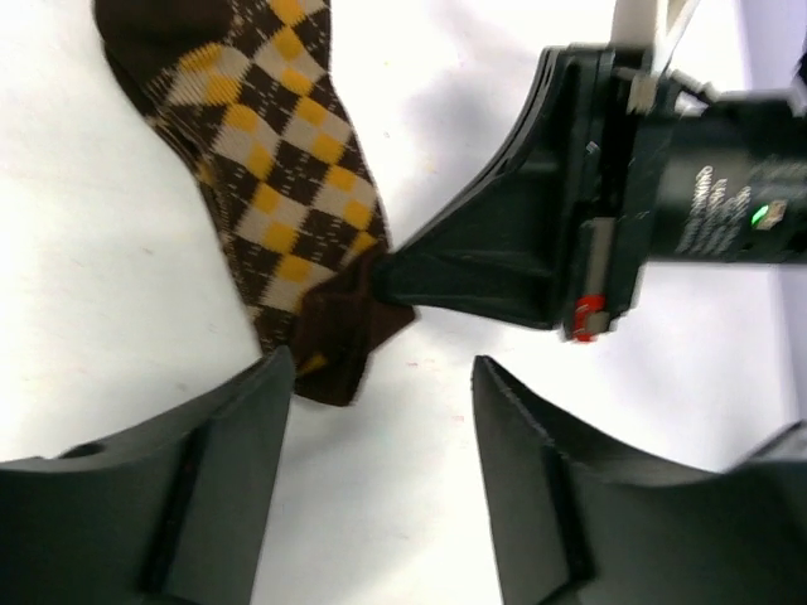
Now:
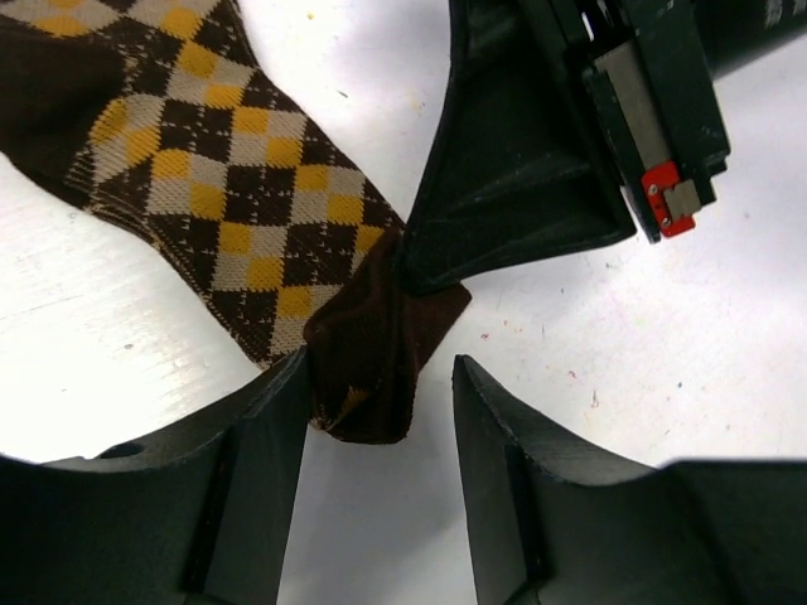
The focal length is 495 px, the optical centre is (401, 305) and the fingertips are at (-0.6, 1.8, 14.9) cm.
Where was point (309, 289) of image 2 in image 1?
[310, 264]
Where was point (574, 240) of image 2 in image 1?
[513, 314]
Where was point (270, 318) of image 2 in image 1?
[267, 273]
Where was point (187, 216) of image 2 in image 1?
[243, 166]
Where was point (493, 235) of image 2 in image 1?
[461, 285]
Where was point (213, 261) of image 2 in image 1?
[243, 210]
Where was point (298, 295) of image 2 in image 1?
[299, 265]
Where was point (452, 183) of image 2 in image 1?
[454, 236]
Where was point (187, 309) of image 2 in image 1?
[204, 239]
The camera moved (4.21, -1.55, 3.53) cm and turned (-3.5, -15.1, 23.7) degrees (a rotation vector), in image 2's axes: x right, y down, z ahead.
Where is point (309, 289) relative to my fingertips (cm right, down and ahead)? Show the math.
Same point in image 1: (310, 264)
Lens distortion: small
Without the rotation = (310, 264) rotated by (3.5, 15.1, -23.7) degrees = (423, 248)
Parallax in x = 423 - 309 = 114 px
Pixels from centre = 423 - 401 = 22 px
Depth = (focal length · move right - pixels from centre · move ahead) / parallax = (495 · 4.21 - 22 · 3.53) / 114 = (2083.95 - 77.66) / 114 = 2006.29 / 114 = 17.6 cm
Right of the camera = (x - centre x) · depth / focal length = (309 - 401) · 17.6 / 495 = -3.3 cm
Down from the camera = (y - centre y) · depth / focal length = (289 - 305) · 17.6 / 495 = -0.6 cm
From the fingertips = (right, down, depth) - fingertips = (-3.3, -0.6, 17.6) - (-0.6, 1.8, 14.9) = (-2.7, -2.4, 2.7) cm
Is that point where the fingertips would close? no
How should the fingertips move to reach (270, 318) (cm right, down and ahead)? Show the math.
Same point in image 1: (267, 273)
Lens distortion: small
Without the rotation = (267, 273) rotated by (3.5, 15.1, -23.7) degrees = (389, 274)
Parallax in x = 389 - 270 = 119 px
Pixels from centre = 389 - 401 = -12 px
Depth = (focal length · move right - pixels from centre · move ahead) / parallax = (495 · 4.21 - (-12) · 3.53) / 119 = (2083.95 - (-42.36)) / 119 = 2126.31 / 119 = 17.9 cm
Right of the camera = (x - centre x) · depth / focal length = (270 - 401) · 17.9 / 495 = -4.7 cm
Down from the camera = (y - centre y) · depth / focal length = (318 - 305) · 17.9 / 495 = 0.5 cm
From the fingertips = (right, down, depth) - fingertips = (-4.7, 0.5, 17.9) - (-0.6, 1.8, 14.9) = (-4.1, -1.3, 3.0) cm
Is that point where the fingertips would close? no
